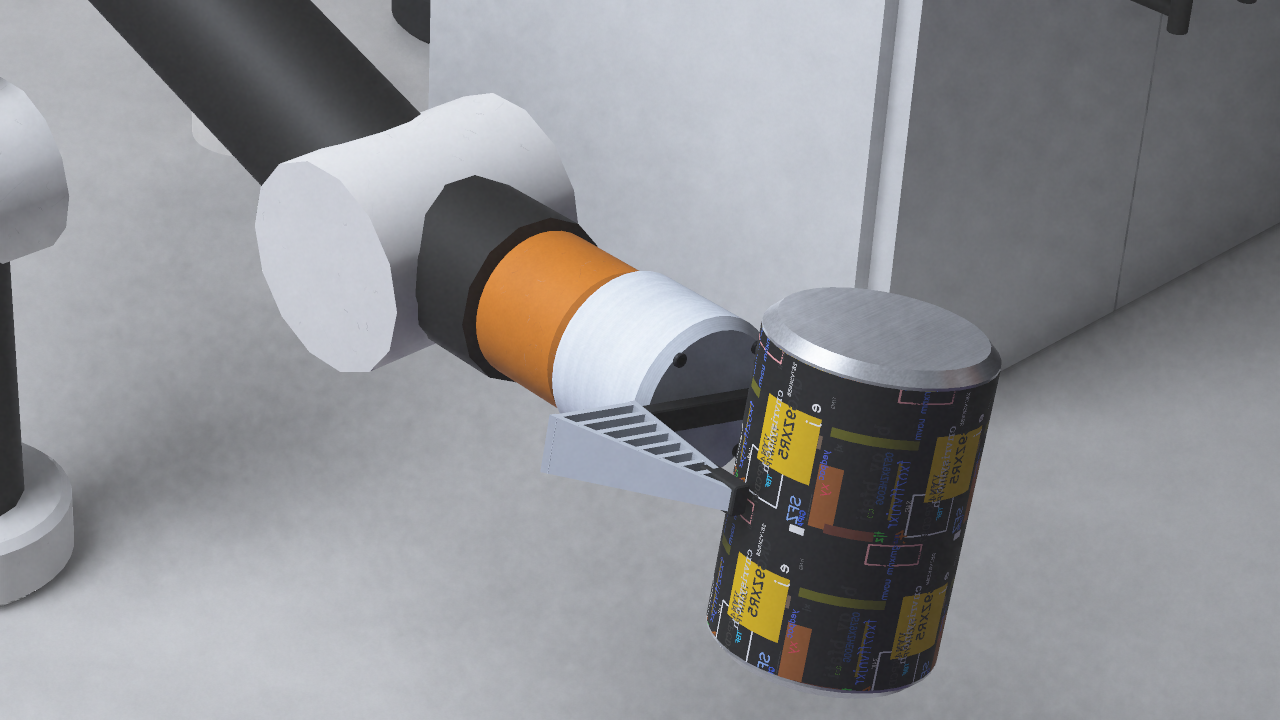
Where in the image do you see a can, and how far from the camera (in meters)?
[852, 490], 0.893 meters

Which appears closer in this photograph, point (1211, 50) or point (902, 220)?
point (902, 220)

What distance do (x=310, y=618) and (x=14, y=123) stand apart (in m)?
0.266

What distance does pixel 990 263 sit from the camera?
154.9 cm

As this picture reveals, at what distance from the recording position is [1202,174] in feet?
5.480

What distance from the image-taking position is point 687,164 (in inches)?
61.13

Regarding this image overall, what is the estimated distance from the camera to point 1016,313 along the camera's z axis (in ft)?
5.211

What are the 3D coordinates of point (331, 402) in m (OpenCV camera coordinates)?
(-0.159, 0.022, 1.545)

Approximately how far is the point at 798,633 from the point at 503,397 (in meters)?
0.660

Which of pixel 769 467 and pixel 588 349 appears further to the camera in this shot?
pixel 588 349

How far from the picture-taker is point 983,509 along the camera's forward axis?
149.4 cm

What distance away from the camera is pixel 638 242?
5.258 feet

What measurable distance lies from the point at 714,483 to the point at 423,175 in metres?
0.202

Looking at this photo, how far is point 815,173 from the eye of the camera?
1.486 meters

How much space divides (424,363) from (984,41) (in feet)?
1.129

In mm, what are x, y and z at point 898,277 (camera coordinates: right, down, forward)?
(128, -41, 1492)

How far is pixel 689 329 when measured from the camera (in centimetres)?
96.5

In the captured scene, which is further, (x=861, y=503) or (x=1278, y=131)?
(x=1278, y=131)
